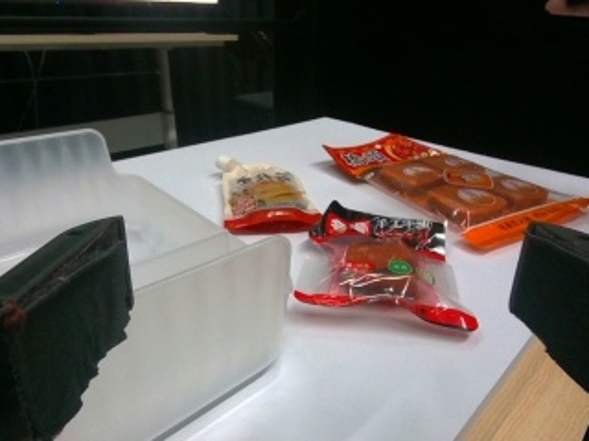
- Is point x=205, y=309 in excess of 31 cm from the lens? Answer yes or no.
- No.
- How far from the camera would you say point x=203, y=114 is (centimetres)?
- 250.1 cm.
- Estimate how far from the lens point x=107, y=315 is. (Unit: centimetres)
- 7.8 cm.
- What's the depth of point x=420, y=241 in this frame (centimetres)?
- 33.8 cm.
